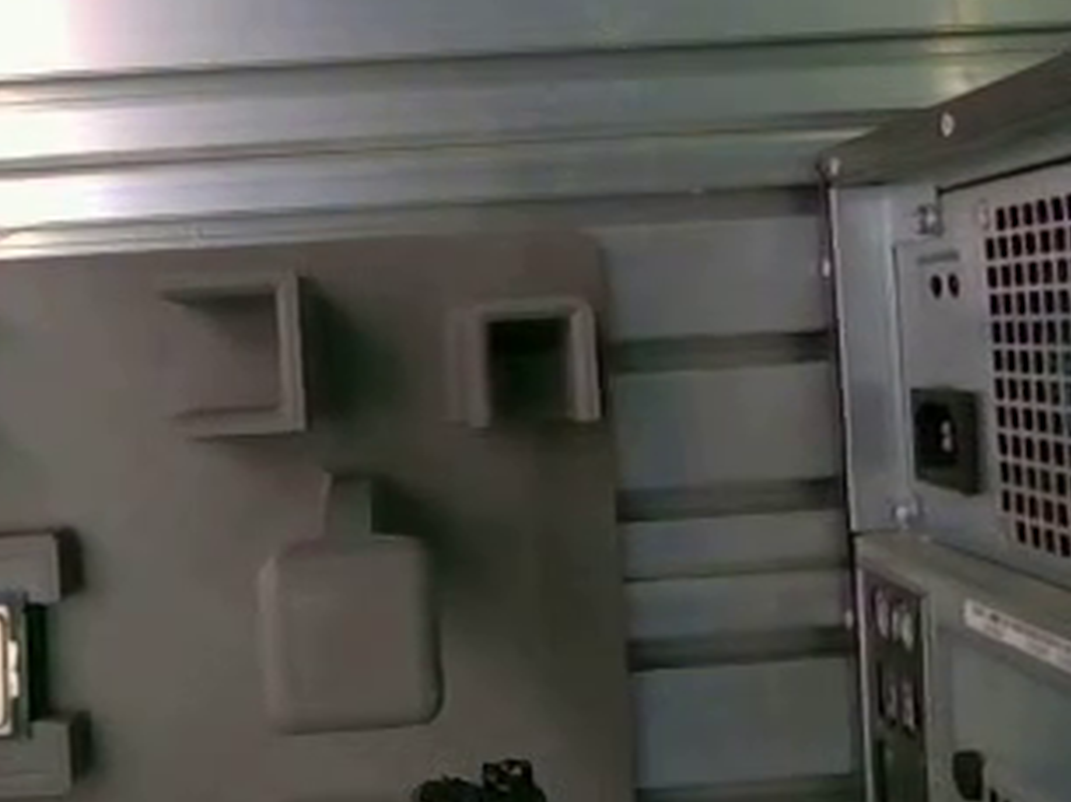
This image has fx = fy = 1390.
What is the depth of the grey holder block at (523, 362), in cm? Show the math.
True span ≈ 3.5 cm
Edges: (449, 367), (595, 358)
Apparent span = sqrt((595 - 449)^2 + (367 - 358)^2) = 146 px
Distance from the camera = focal length * true span / apparent span = 1390 * 3.5 / 146 = 33.3 cm
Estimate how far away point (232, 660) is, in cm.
36.2
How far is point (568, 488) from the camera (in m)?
0.367
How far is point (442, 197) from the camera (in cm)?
37.4
